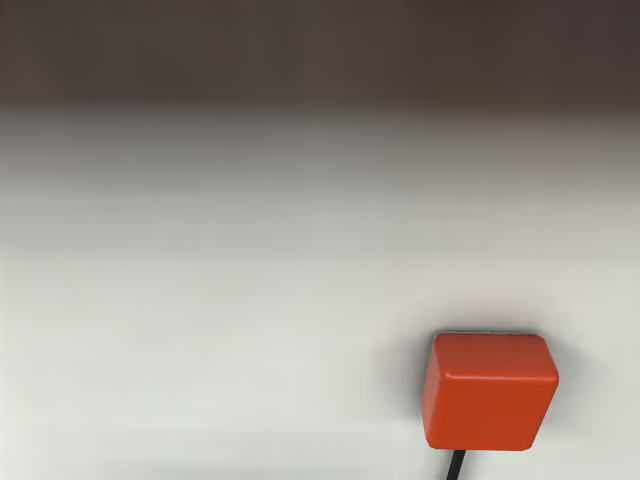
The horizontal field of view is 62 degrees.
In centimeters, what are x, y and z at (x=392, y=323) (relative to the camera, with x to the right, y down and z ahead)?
(5.2, 6.0, 38.0)

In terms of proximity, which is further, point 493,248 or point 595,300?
point 595,300

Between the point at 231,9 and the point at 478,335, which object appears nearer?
the point at 231,9

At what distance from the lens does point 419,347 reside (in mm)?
394

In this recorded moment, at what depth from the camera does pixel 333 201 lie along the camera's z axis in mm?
319

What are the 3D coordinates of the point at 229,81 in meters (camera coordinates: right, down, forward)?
(-0.047, -0.082, 0.275)

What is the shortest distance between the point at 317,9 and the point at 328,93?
0.137ft

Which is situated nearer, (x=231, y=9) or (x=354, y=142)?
(x=231, y=9)

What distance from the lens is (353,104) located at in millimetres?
281

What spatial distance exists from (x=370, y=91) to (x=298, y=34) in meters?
0.047

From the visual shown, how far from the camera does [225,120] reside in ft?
0.947

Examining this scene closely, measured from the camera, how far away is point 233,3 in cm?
25.2

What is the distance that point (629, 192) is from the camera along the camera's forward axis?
31.0 centimetres

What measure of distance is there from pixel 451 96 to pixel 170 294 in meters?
0.224

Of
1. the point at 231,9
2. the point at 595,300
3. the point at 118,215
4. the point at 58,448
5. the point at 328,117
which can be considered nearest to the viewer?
the point at 231,9

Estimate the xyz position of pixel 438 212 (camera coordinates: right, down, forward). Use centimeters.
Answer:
(7.2, -1.7, 32.2)

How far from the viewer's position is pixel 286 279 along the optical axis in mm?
357

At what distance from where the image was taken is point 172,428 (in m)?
0.464

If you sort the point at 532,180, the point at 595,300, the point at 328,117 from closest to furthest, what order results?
the point at 328,117 < the point at 532,180 < the point at 595,300

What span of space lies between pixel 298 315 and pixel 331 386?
0.083 m

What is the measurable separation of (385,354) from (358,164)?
16.4 centimetres

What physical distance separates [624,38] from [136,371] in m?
0.389

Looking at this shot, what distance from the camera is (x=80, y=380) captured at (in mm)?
426
